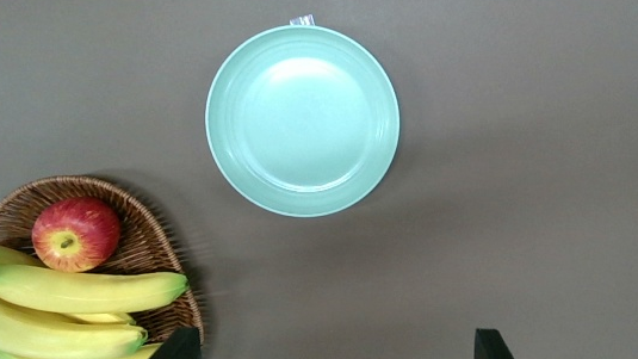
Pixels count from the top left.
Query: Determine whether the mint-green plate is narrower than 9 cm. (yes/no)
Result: no
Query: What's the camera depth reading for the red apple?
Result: approximately 44.5 cm
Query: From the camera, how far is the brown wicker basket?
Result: approximately 49.3 cm
